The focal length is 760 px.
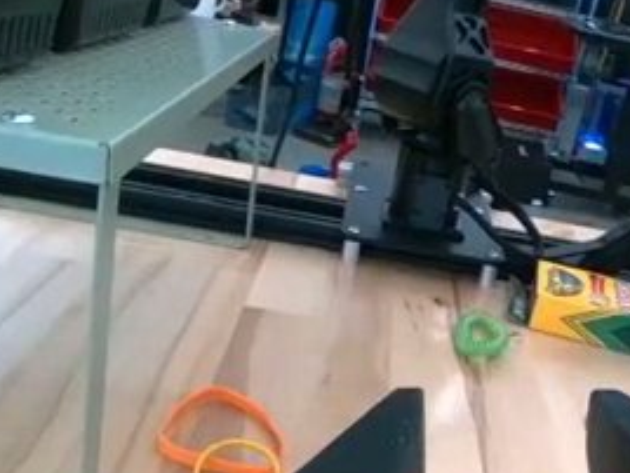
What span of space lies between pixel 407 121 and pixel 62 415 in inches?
12.05

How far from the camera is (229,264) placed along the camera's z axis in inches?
21.35

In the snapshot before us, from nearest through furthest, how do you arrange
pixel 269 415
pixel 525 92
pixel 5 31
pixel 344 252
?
pixel 5 31, pixel 269 415, pixel 344 252, pixel 525 92

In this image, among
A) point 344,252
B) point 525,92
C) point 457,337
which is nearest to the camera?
point 457,337

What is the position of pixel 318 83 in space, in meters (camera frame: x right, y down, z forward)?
(0.031, -0.682, 3.532)

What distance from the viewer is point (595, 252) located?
58.0cm

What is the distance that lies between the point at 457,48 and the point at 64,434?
34.9 centimetres

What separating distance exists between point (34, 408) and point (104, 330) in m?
0.126

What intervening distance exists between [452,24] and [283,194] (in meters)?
0.194

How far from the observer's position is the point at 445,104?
53.8cm

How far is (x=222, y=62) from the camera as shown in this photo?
0.384 meters

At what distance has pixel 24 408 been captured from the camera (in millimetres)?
363

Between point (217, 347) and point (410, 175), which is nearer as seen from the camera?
point (217, 347)

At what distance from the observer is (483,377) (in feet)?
1.449

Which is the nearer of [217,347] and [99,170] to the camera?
[99,170]

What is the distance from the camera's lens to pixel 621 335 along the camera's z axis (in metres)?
0.495

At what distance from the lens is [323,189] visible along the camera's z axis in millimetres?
683

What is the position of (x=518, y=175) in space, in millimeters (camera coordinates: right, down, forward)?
(984, -297, 3607)

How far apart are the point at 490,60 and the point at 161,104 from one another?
321 millimetres

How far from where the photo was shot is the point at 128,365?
407 mm

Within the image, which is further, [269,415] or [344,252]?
[344,252]

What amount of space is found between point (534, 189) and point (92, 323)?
3.502 m

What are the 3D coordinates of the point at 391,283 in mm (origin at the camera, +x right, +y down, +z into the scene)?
(56, 34, 550)
